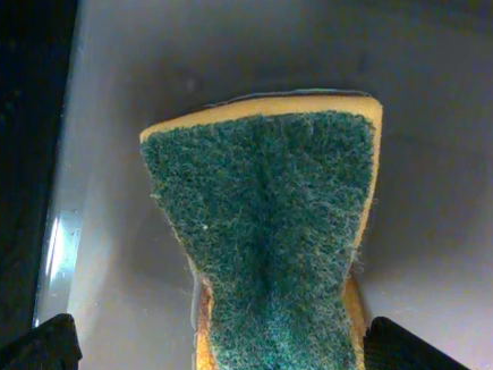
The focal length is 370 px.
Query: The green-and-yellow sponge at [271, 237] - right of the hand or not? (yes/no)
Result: Yes
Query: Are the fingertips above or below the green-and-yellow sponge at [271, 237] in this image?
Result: Below
